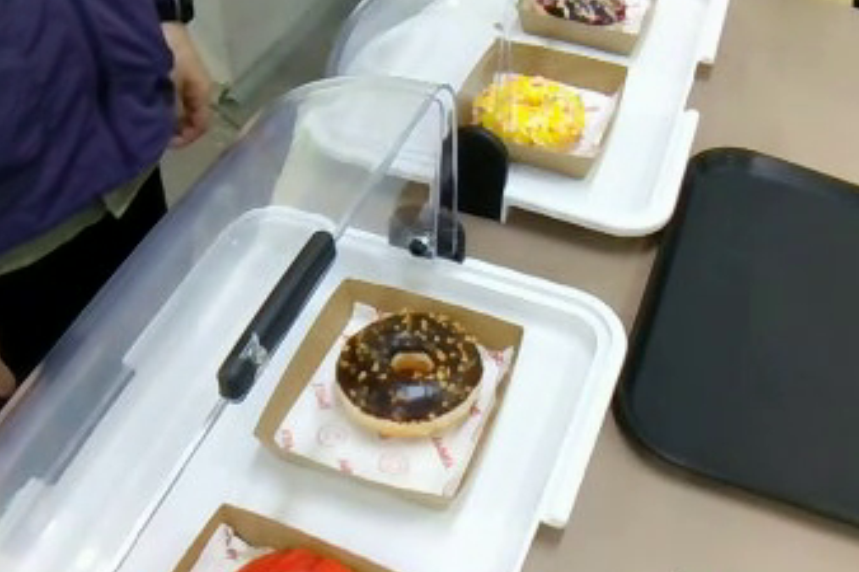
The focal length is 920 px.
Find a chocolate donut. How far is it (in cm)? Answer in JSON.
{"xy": [410, 369], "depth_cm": 58.3}
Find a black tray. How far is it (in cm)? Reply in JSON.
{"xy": [801, 352], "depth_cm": 61.2}
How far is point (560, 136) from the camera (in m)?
0.73
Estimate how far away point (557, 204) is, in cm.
68.5
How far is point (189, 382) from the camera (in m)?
0.61
